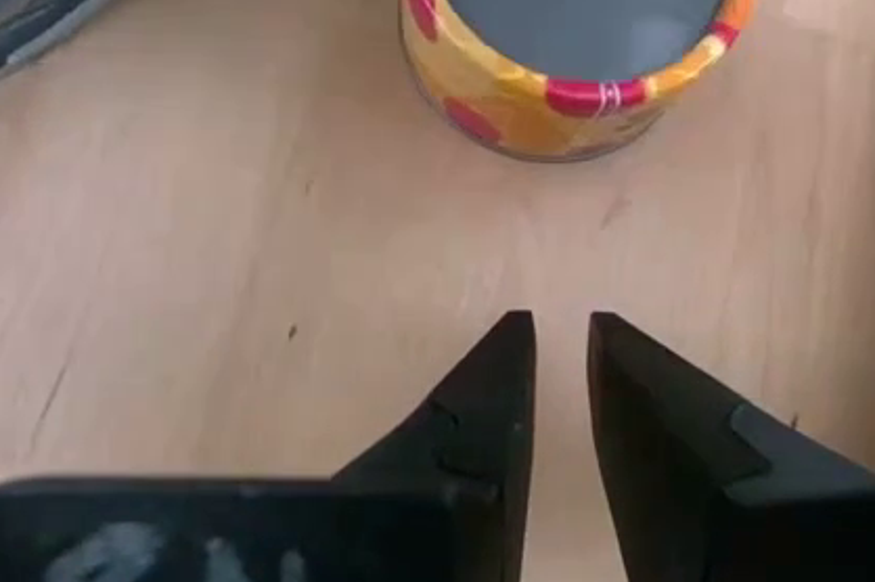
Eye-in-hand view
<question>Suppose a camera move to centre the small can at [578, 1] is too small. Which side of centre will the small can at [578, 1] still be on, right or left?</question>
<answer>Right</answer>
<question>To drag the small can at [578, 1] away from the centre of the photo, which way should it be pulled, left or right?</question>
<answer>Right</answer>
